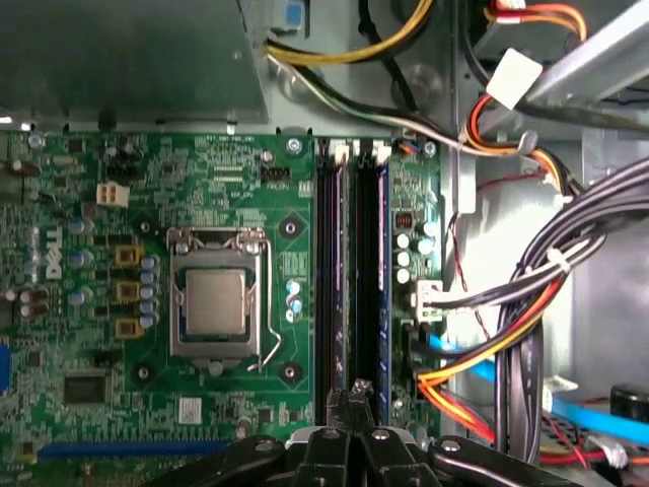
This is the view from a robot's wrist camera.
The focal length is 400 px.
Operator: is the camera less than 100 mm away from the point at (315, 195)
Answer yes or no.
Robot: no
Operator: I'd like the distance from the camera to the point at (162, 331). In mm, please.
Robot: 206 mm or so.
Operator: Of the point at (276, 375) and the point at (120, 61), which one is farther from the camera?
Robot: Probably the point at (276, 375).
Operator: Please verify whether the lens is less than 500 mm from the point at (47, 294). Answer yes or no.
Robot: yes
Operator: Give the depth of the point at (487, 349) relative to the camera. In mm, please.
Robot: I'd say 166 mm.
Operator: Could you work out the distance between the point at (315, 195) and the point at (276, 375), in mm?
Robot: My estimate is 97 mm.
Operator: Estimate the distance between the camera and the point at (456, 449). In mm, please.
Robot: The point at (456, 449) sits about 97 mm away.
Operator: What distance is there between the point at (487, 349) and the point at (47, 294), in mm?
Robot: That's roughly 214 mm.
